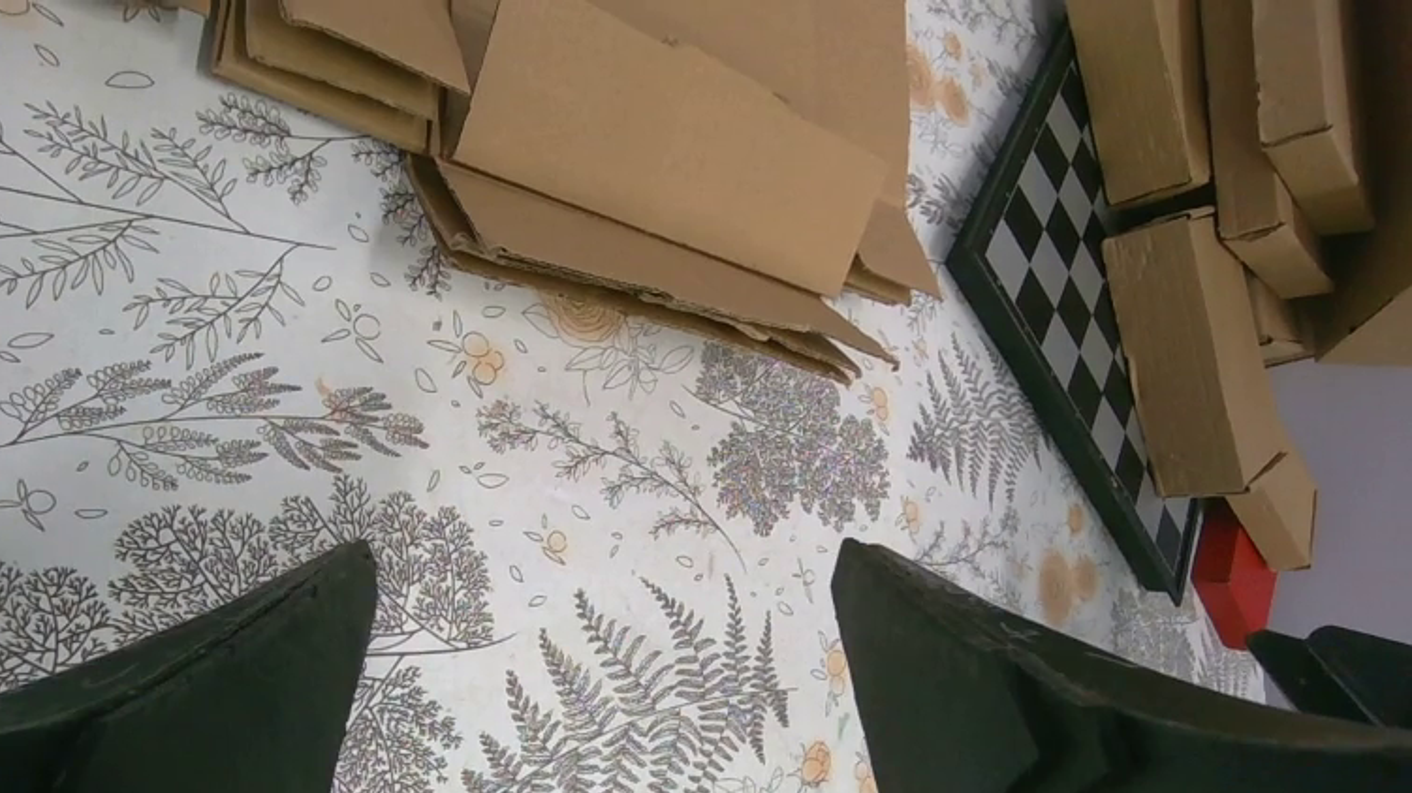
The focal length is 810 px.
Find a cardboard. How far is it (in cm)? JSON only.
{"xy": [1181, 305], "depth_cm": 51.1}
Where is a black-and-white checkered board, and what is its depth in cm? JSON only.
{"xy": [1038, 226], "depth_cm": 48.5}
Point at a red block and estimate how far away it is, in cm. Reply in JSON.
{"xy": [1232, 577], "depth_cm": 61.4}
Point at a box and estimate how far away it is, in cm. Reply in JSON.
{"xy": [1138, 38], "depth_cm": 51.5}
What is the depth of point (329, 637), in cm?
12.4
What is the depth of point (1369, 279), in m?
0.535
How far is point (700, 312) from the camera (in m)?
0.274
